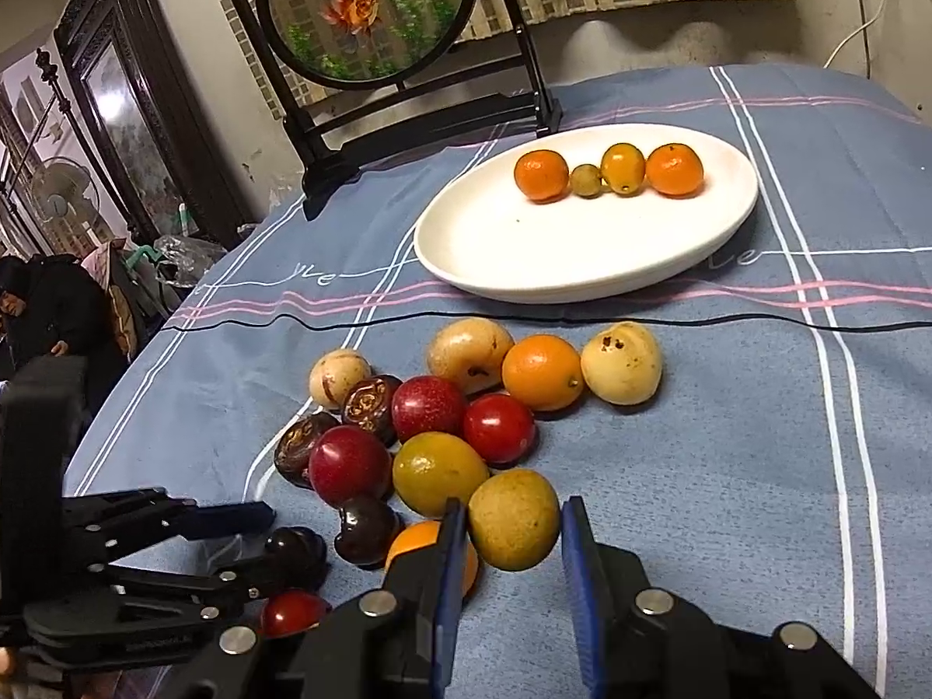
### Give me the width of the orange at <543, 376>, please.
About 0.037 metres.

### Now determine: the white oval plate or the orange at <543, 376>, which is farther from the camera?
The farther one is the white oval plate.

